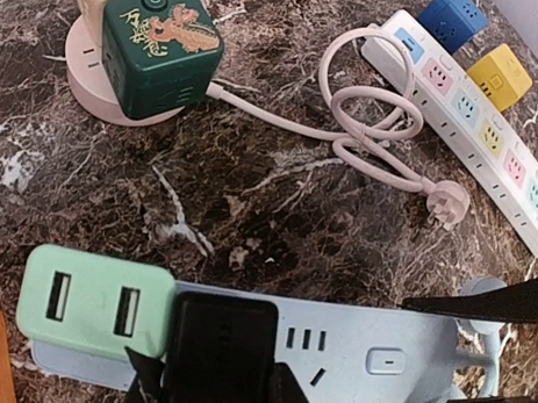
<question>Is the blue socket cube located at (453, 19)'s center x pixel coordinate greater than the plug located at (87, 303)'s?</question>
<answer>Yes.</answer>
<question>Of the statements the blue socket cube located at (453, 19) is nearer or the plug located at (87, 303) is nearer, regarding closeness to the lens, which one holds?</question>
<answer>The plug is nearer.</answer>
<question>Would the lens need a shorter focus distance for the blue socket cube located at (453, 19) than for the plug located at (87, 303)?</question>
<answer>No.</answer>
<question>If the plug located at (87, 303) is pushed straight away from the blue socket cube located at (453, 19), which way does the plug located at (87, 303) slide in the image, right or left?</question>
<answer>Left.</answer>
